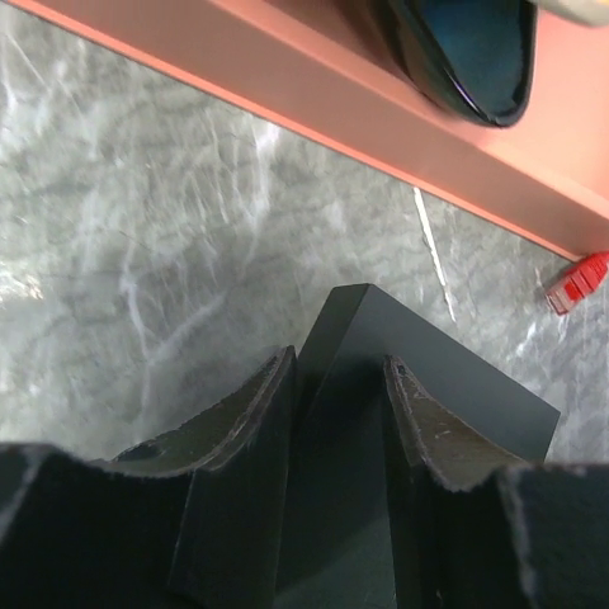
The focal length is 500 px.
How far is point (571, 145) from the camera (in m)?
0.214
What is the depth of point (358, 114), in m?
0.153
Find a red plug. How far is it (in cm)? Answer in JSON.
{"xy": [584, 278], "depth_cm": 21.8}
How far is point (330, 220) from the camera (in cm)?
17.3
